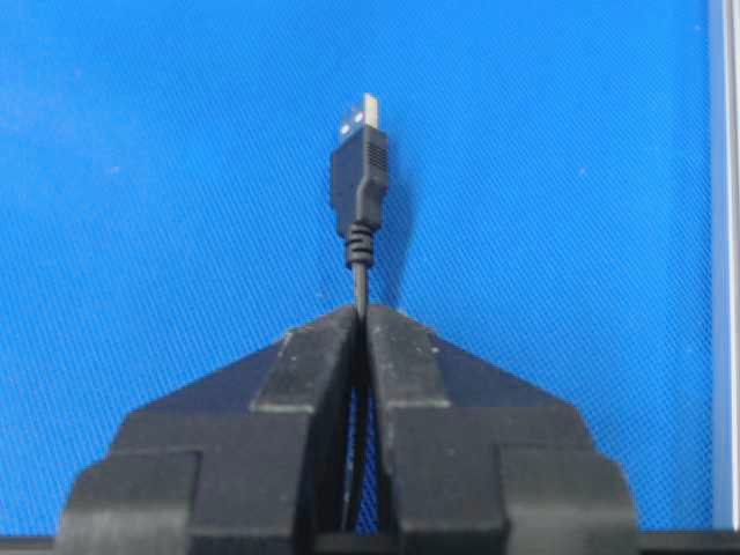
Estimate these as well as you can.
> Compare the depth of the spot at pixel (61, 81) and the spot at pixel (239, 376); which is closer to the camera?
Closer: the spot at pixel (239, 376)
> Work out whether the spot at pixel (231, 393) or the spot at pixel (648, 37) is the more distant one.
The spot at pixel (648, 37) lies farther out.
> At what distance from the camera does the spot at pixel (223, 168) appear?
The camera is 19.0 centimetres from the spot at pixel (223, 168).
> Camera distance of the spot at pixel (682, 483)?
15.9 centimetres.
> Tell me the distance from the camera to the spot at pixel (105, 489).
The depth is 6.8 centimetres.
